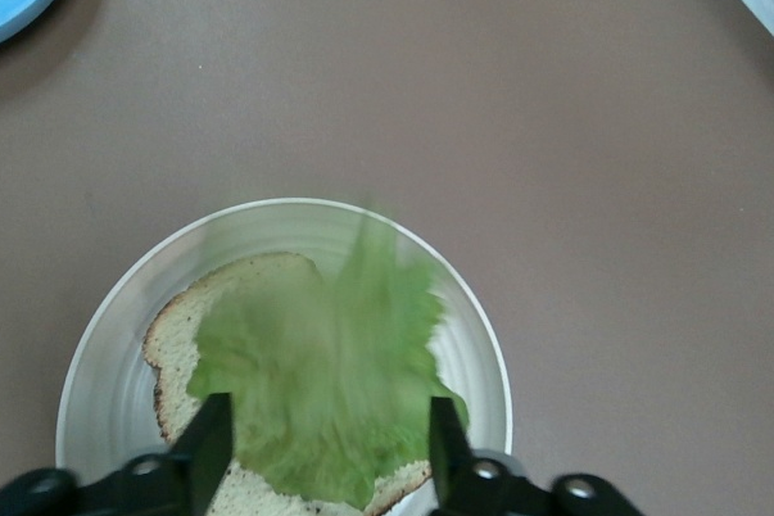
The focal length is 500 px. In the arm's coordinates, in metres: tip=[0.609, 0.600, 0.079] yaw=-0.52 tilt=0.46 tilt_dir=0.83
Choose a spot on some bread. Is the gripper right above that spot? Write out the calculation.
Bread: at (173, 338)
Spot straight below the gripper: (330, 419)
Gap right in the picture ≈ -0.071 m
Gap up in the picture ≈ 0.035 m
Picture right, in the arm's axes = (cos(yaw), sin(yaw)) = (cos(-0.52), sin(-0.52)) = (0.868, -0.497)
Picture up, in the arm's axes = (-sin(yaw), cos(yaw)) = (0.497, 0.868)
Move = gap right × picture right + gap up × picture up = -0.071 × (0.868, -0.497) + 0.035 × (0.497, 0.868) = (-0.044, 0.066) m
Goal = tip + move = (0.609, 0.600) + (-0.044, 0.066) = (0.565, 0.666) m
Length of the move = √((-0.044)² + 0.066²) = 0.079 m
Lined up (within 0.02 m)? 0.079 ≥ 0.02, so no
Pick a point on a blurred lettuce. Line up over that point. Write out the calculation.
Blurred lettuce: at (325, 366)
Spot straight below the gripper: (330, 419)
Gap right in the picture ≈ -0.003 m
Gap up in the picture ≈ 0.019 m
Picture right, in the arm's axes = (cos(yaw), sin(yaw)) = (cos(-0.52), sin(-0.52)) = (0.868, -0.497)
Picture up, in the arm's axes = (-sin(yaw), cos(yaw)) = (0.497, 0.868)
Move = gap right × picture right + gap up × picture up = -0.003 × (0.868, -0.497) + 0.019 × (0.497, 0.868) = (0.007, 0.018) m
Goal = tip + move = (0.609, 0.600) + (0.007, 0.018) = (0.616, 0.618) m
Length of the move = √(0.007² + 0.018²) = 0.019 m
Already lined up (within 0.02 m)? 0.019 < 0.02, so yes
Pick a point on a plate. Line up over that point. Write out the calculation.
Plate: at (93, 366)
Spot straight below the gripper: (330, 419)
Gap right in the picture ≈ -0.104 m
Gap up in the picture ≈ 0.022 m
Picture right, in the arm's axes = (cos(yaw), sin(yaw)) = (cos(-0.52), sin(-0.52)) = (0.868, -0.497)
Picture up, in the arm's axes = (-sin(yaw), cos(yaw)) = (0.497, 0.868)
Move = gap right × picture right + gap up × picture up = -0.104 × (0.868, -0.497) + 0.022 × (0.497, 0.868) = (-0.079, 0.071) m
Goal = tip + move = (0.609, 0.600) + (-0.079, 0.071) = (0.530, 0.671) m
Length of the move = √((-0.079)² + 0.071²) = 0.106 m
Already lined up (within 0.02 m)? 0.106 ≥ 0.02, so no
